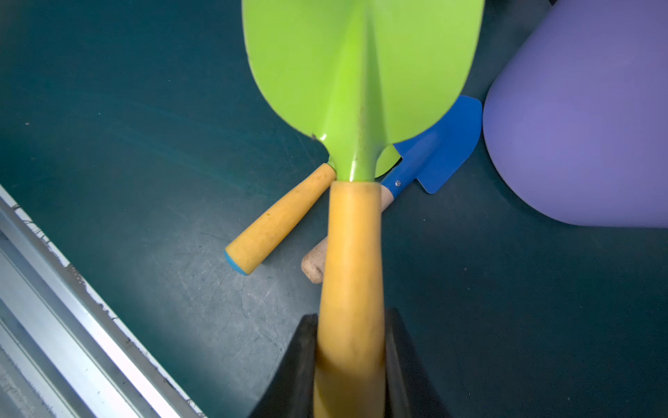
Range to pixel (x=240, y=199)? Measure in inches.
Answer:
8.2 in
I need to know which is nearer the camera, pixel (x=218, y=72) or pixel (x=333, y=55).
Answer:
pixel (x=333, y=55)
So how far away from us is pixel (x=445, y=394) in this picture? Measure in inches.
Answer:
7.2 in
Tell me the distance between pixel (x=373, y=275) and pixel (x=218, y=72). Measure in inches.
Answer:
9.8 in
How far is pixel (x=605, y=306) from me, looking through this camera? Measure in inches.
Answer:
7.9 in
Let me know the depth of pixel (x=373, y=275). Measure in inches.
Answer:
3.1 in
